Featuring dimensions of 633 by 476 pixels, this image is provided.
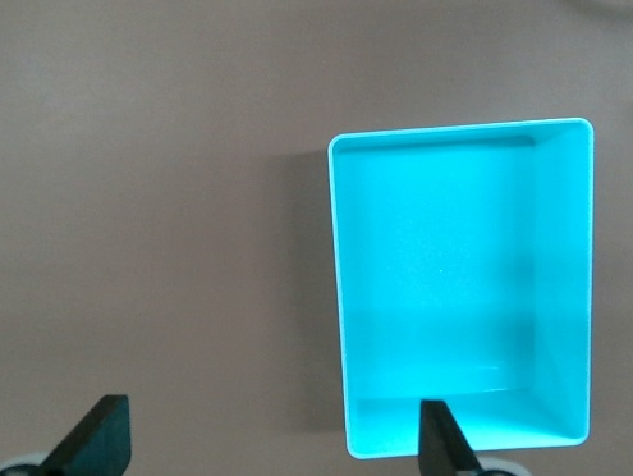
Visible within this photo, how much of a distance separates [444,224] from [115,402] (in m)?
0.468

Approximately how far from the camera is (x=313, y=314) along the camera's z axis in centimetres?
57.8

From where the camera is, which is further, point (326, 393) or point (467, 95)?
point (326, 393)

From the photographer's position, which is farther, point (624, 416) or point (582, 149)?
point (624, 416)

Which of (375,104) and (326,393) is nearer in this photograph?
(375,104)

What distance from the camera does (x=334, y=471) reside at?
611mm

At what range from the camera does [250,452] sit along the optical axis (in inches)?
23.90

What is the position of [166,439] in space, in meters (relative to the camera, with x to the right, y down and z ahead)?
(-0.183, 0.246, 0.604)

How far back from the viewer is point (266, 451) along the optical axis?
0.607 metres

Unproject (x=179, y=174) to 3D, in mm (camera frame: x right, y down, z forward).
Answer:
(-153, -71, 551)

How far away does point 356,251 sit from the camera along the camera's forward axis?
1.853 ft

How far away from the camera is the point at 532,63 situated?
53.1 centimetres

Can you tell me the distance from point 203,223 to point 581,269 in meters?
0.395

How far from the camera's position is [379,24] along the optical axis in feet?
1.721

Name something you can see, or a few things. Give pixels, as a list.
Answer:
- bin (463, 138)

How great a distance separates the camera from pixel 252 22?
0.524 meters

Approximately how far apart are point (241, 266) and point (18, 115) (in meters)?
0.299

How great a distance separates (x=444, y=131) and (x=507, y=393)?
33.1 cm
